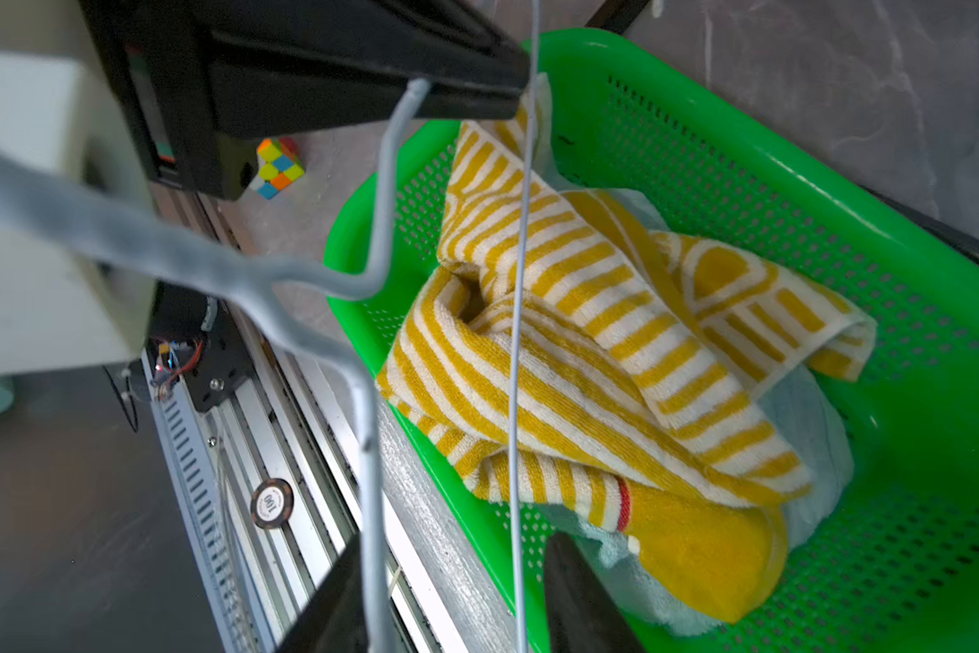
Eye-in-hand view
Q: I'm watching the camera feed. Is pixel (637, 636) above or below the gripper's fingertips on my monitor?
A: Pixel (637, 636) appears below the gripper's fingertips in the 2D image.
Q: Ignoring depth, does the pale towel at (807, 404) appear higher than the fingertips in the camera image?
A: Yes.
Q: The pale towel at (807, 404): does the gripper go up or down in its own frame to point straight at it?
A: The gripper should go down.
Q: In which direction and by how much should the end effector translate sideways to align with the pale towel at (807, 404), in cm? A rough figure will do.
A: 21 centimeters to the right, roughly.
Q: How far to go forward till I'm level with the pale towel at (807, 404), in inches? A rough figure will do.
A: Around 6 inches forward.
